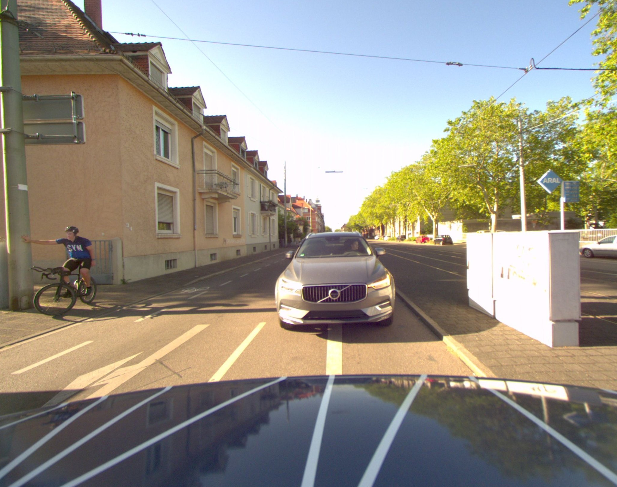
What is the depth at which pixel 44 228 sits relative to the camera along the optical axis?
32.7 ft

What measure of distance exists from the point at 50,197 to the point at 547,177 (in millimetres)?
31925

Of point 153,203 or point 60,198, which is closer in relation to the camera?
point 60,198

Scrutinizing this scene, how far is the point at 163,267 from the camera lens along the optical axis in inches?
476

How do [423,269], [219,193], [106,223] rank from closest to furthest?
[106,223], [423,269], [219,193]

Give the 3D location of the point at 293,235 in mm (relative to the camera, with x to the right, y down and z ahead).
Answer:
(-2394, -1467, 48102)

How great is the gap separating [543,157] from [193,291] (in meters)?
33.1

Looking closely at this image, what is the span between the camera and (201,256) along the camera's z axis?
49.9 ft

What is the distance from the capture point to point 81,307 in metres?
7.14

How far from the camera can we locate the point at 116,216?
982 centimetres

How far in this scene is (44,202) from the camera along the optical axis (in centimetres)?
1002

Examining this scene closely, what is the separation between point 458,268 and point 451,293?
537 cm

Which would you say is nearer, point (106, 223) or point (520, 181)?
point (106, 223)

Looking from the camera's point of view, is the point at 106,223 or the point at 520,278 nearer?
the point at 520,278

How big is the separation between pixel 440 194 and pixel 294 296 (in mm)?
40802

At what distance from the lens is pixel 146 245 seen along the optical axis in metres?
11.1

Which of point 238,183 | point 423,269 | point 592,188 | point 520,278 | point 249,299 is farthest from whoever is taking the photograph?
point 592,188

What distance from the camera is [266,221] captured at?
97.1ft

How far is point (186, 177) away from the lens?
13.9 m

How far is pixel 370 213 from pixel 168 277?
6661 cm

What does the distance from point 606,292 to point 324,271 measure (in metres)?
7.18

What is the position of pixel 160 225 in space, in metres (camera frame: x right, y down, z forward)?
(-6.28, -0.80, 12.32)

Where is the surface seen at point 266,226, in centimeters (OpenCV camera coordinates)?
(-431, -184, 2959)
